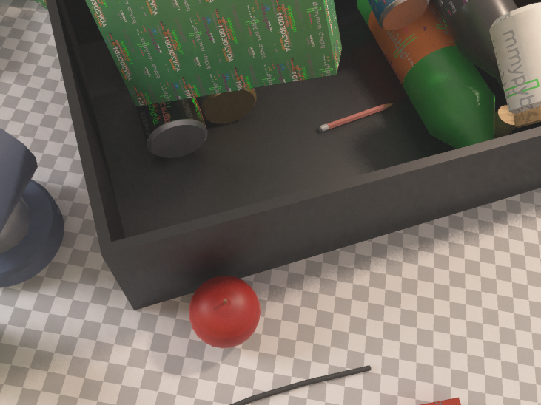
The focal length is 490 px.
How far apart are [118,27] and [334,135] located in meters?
0.306

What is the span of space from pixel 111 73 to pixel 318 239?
372 millimetres

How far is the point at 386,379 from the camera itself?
0.523m

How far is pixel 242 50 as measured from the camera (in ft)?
1.529

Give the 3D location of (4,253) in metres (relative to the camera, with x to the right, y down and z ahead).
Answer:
(-0.279, 0.053, 0.506)

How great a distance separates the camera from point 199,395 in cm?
49.6

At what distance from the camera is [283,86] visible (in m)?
0.685

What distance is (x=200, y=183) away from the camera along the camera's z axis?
60.3cm

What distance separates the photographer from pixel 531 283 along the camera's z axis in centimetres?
59.1

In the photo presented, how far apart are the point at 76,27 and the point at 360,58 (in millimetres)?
400

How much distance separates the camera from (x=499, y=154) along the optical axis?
19.03 inches

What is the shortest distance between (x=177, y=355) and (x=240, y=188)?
21.0cm

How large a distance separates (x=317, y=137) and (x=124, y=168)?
0.252 meters

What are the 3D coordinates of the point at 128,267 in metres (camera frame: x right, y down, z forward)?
(-0.122, 0.055, 0.415)

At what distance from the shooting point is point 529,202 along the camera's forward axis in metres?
0.642

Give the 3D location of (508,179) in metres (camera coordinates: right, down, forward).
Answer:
(0.274, -0.027, 0.569)

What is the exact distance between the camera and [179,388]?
497 millimetres

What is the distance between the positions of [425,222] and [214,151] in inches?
11.02
